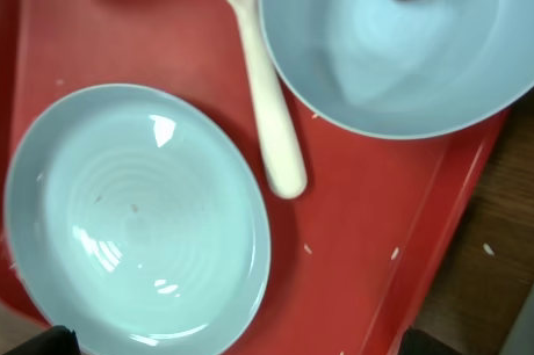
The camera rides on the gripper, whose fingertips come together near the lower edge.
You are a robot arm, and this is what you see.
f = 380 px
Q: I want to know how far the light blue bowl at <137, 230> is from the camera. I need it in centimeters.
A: 25 cm.
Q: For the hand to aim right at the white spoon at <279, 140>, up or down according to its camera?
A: Up.
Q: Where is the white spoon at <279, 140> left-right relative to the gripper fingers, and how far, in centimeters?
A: 2 cm to the right.
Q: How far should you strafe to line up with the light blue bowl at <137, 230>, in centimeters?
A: 7 cm to the left.
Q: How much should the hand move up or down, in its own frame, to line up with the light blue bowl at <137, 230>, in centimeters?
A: 5 cm down.
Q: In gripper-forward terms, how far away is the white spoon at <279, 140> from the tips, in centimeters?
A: 13 cm.
